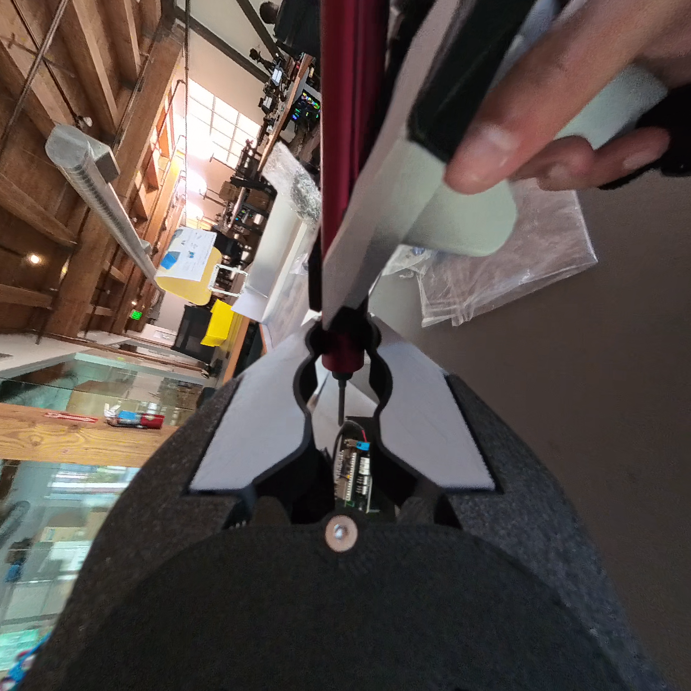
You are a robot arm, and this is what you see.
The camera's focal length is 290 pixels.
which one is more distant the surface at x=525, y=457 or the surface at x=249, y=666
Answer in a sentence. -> Of the surface at x=525, y=457 and the surface at x=249, y=666, the one sitting further away is the surface at x=525, y=457.
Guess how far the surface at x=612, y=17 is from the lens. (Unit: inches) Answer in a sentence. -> From where the picture was taken, the surface at x=612, y=17 is about 2.8 inches away.
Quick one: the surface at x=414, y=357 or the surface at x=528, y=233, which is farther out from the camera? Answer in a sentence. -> Of the surface at x=528, y=233 and the surface at x=414, y=357, the one with the larger depth is the surface at x=528, y=233.
